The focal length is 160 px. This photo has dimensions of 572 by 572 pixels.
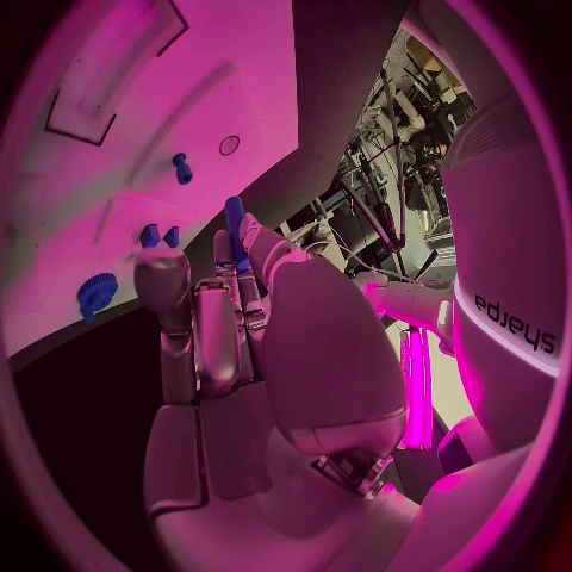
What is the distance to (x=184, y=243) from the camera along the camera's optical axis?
0.241 m

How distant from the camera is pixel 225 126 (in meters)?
0.111

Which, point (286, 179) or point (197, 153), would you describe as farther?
point (286, 179)

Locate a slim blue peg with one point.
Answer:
(235, 225)

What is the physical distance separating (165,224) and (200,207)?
53 millimetres

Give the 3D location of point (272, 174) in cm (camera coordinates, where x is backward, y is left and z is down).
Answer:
(-25.3, 1.7, -15.5)

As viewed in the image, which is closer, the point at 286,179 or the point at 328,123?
the point at 328,123

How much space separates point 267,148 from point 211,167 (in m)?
0.078

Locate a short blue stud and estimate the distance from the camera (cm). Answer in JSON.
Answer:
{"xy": [181, 171], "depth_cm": 10.2}

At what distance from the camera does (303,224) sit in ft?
5.381

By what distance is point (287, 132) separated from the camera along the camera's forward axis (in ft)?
0.568

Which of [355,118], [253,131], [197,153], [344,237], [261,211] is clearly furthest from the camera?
[344,237]

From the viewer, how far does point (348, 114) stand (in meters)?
0.196

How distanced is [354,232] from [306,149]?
53.43 inches

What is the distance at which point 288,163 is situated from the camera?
253mm

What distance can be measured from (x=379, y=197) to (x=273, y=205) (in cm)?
49.4

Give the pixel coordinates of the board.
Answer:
(143, 143)

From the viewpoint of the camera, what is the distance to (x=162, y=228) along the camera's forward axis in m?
0.162

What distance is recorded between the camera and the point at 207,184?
0.533ft

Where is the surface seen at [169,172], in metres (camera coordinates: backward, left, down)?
(-0.109, 0.100, -0.081)
